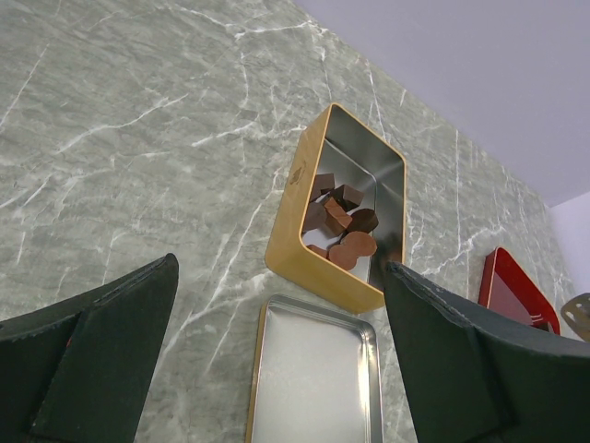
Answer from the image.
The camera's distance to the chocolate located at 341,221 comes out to 35.7 centimeters.
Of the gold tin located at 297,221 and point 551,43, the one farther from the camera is point 551,43.
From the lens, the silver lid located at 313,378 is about 28.6 centimeters away.
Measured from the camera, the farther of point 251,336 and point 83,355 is point 251,336.
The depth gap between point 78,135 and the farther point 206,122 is 7.6 centimeters.
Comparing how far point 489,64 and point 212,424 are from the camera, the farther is point 489,64.
